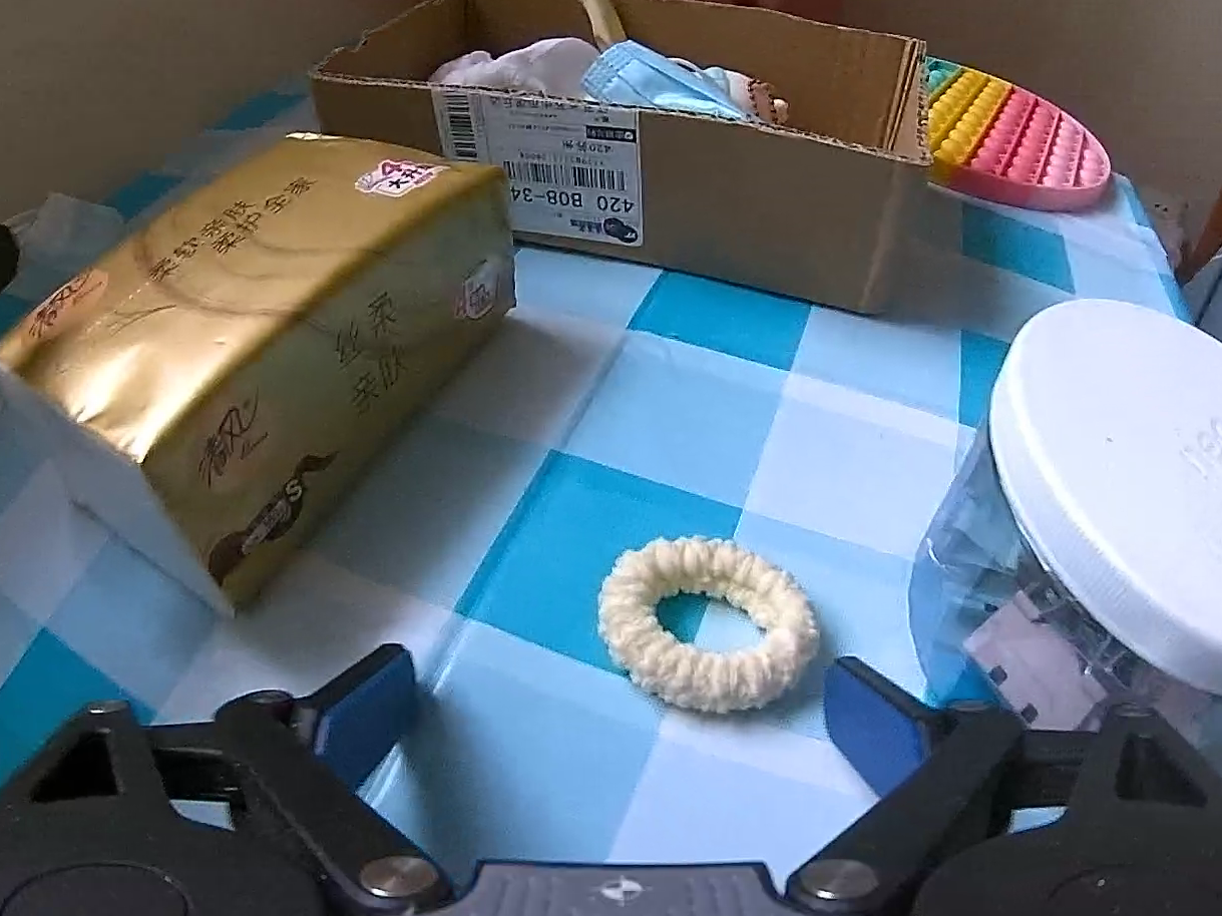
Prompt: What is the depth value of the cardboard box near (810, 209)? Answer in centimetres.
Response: Roughly 21.9 centimetres from the viewpoint.

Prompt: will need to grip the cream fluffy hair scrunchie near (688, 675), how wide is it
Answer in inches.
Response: I'd say 1.9 inches.

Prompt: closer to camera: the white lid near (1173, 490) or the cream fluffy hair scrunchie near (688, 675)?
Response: Looks like the white lid.

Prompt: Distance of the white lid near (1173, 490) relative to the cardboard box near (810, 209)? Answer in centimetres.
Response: Close to 14.8 centimetres.

